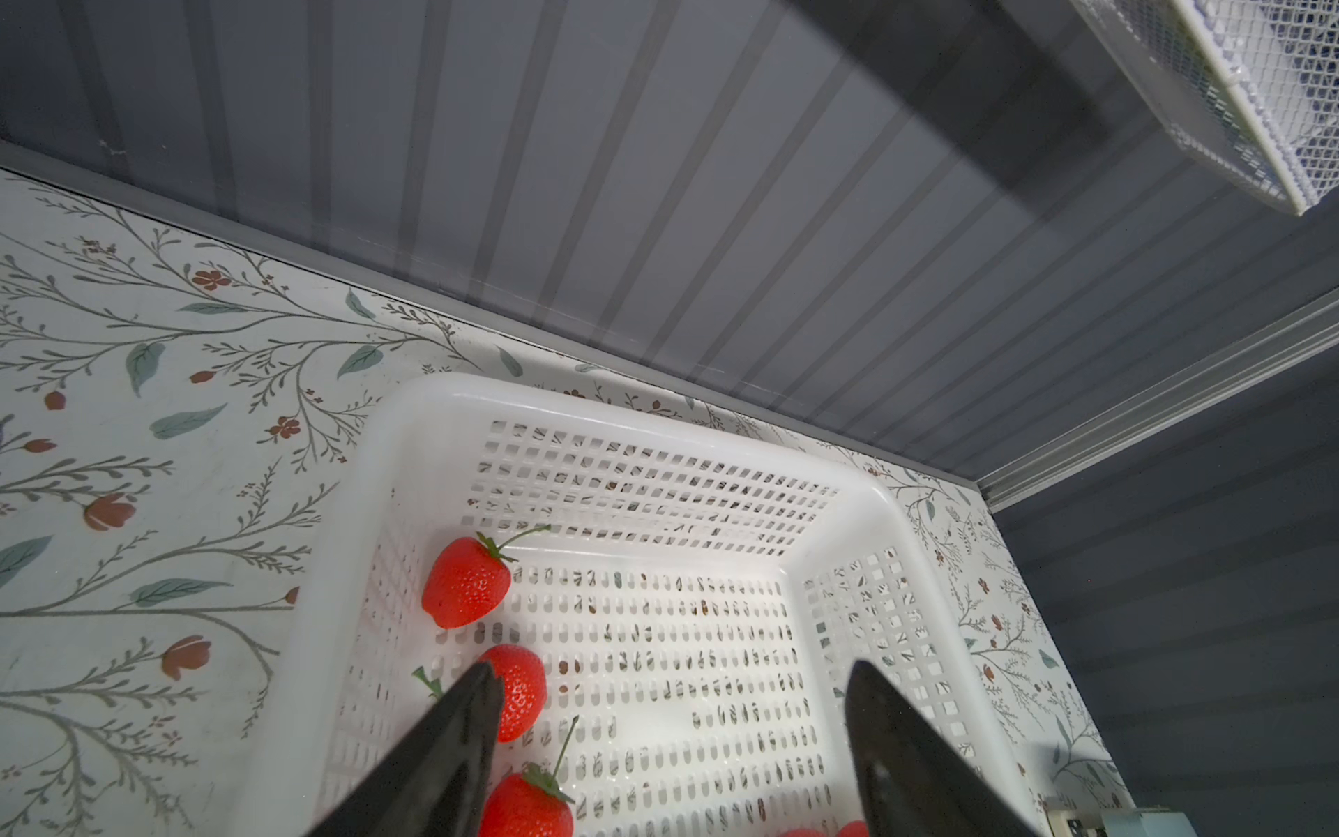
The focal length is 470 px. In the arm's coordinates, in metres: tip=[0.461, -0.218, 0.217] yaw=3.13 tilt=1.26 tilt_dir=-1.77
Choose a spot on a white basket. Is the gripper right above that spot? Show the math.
White basket: pixel (727, 568)
Spot straight below the gripper: (467, 793)
Error right in the image ~ 0.158 m
Error up in the image ~ 0.140 m
Image right, in the arm's axes = (cos(yaw), sin(yaw)) = (cos(3.13), sin(3.13)) = (-1.000, 0.012)
Image up, in the arm's axes = (-sin(yaw), cos(yaw)) = (-0.012, -1.000)
Move = error right * image right + error up * image up = 0.158 * (-1.000, 0.012) + 0.140 * (-0.012, -1.000) = (-0.160, -0.138) m
Goal = tip + move = (0.461, -0.218) + (-0.160, -0.138) = (0.301, -0.356) m
Length of the move = sqrt((-0.160)**2 + (-0.138)**2) = 0.211 m
Lined up (within 0.02 m)? 0.211 >= 0.02, so no
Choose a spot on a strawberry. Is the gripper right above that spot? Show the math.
Strawberry: pixel (467, 585)
Spot straight below the gripper: (467, 793)
Error right in the image ~ -0.028 m
Error up in the image ~ 0.077 m
Image right, in the arm's axes = (cos(yaw), sin(yaw)) = (cos(3.13), sin(3.13)) = (-1.000, 0.012)
Image up, in the arm's axes = (-sin(yaw), cos(yaw)) = (-0.012, -1.000)
Move = error right * image right + error up * image up = -0.028 * (-1.000, 0.012) + 0.077 * (-0.012, -1.000) = (0.027, -0.077) m
Goal = tip + move = (0.461, -0.218) + (0.027, -0.077) = (0.488, -0.295) m
Length of the move = sqrt(0.027**2 + (-0.077)**2) = 0.082 m
Lined up (within 0.02 m)? 0.082 >= 0.02, so no
